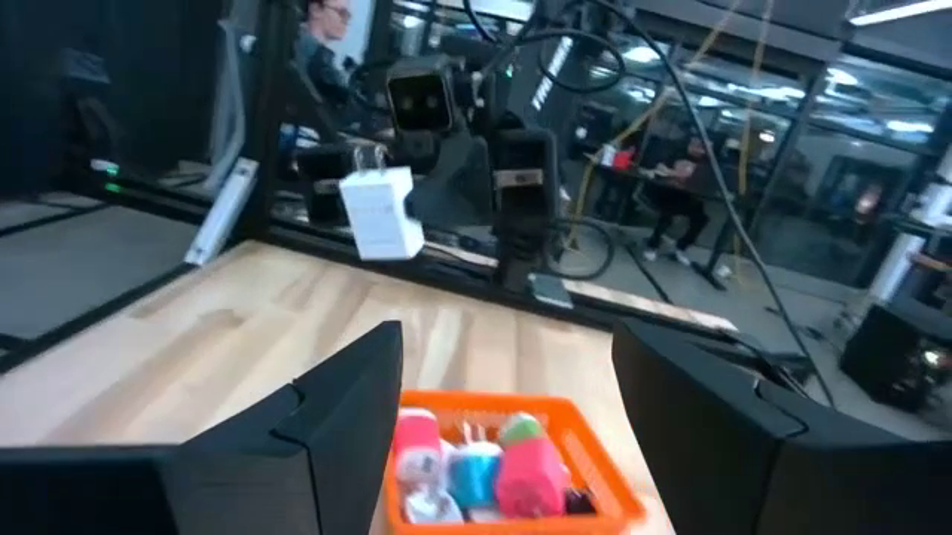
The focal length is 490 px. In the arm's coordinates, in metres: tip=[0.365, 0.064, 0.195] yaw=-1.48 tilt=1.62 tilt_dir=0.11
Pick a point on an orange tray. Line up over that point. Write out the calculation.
Orange tray: pixel (484, 409)
Where the gripper would land: below the picture
Error right in the picture: about 0.029 m
Error up in the picture: about 0.210 m
Picture right, in the arm's axes = (cos(yaw), sin(yaw)) = (cos(-1.48), sin(-1.48)) = (0.091, -0.996)
Picture up, in the arm's axes = (-sin(yaw), cos(yaw)) = (0.996, 0.091)
Move = error right * picture right + error up * picture up = 0.029 * (0.091, -0.996) + 0.210 * (0.996, 0.091) = (0.212, -0.010) m
Target = tip + move = (0.365, 0.064) + (0.212, -0.010) = (0.577, 0.054) m
Length of the move = sqrt(0.212^2 + (-0.010)^2) = 0.212 m
Lined up already (within 0.02 m)? 0.212 >= 0.02, so no
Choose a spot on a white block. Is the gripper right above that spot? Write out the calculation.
White block: pixel (375, 187)
Where the gripper would land: below the picture
Error right in the picture: about -0.066 m
Error up in the picture: about 0.167 m
Picture right, in the arm's axes = (cos(yaw), sin(yaw)) = (cos(-1.48), sin(-1.48)) = (0.091, -0.996)
Picture up, in the arm's axes = (-sin(yaw), cos(yaw)) = (0.996, 0.091)
Move = error right * picture right + error up * picture up = -0.066 * (0.091, -0.996) + 0.167 * (0.996, 0.091) = (0.160, 0.081) m
Target = tip + move = (0.365, 0.064) + (0.160, 0.081) = (0.525, 0.145) m
Length of the move = sqrt(0.160^2 + 0.081^2) = 0.179 m
Lined up (within 0.02 m)? 0.179 >= 0.02, so no
